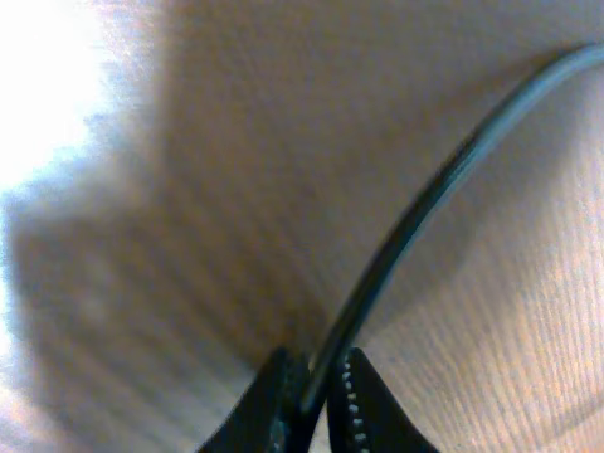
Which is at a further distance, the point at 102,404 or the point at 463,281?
the point at 463,281

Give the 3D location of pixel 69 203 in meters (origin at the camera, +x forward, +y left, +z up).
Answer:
(0.069, 0.038, 0.004)

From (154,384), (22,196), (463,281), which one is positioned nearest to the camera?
(22,196)

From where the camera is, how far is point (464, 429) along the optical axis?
14.3cm

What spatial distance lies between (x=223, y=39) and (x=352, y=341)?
2.95 inches

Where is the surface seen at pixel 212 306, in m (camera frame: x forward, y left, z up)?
(0.086, 0.019, -0.017)

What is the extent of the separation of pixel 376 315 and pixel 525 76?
0.223 feet

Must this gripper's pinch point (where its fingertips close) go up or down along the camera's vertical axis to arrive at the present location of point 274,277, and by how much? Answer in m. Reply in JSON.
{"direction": "up", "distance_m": 0.023}

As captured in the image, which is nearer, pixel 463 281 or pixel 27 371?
pixel 27 371

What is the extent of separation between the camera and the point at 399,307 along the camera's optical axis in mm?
106

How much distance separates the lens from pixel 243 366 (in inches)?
3.72

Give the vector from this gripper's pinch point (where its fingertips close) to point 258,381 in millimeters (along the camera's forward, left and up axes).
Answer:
(-21, 11, 6)

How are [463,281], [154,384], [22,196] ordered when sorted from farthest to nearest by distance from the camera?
[463,281]
[154,384]
[22,196]

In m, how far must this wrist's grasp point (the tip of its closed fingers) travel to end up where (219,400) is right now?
0.02

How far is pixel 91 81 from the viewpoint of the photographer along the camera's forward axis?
63mm

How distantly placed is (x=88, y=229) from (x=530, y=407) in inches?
6.59

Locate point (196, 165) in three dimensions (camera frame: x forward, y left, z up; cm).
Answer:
(7.4, 1.9, 1.1)

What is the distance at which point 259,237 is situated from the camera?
84 mm

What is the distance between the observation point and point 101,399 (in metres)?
0.08

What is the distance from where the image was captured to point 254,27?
0.07 meters

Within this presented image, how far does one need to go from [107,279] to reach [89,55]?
0.04m

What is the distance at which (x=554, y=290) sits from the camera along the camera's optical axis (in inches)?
5.18

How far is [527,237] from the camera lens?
0.12 m

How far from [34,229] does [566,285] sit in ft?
0.49

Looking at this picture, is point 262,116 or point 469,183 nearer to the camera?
point 262,116

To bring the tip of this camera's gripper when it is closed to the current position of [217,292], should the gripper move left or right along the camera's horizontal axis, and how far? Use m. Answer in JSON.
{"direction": "left", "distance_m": 0.020}

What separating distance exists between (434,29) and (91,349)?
9.2 centimetres
